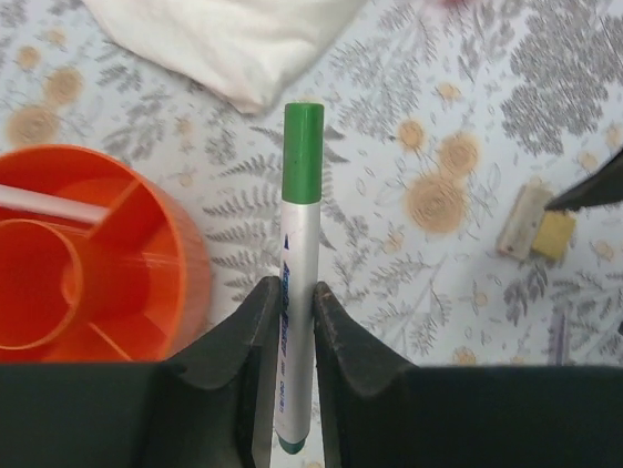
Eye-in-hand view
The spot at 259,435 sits 0.08 m from the camera.
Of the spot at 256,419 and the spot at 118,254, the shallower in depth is the spot at 256,419.
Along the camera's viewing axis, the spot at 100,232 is 0.23 m out.
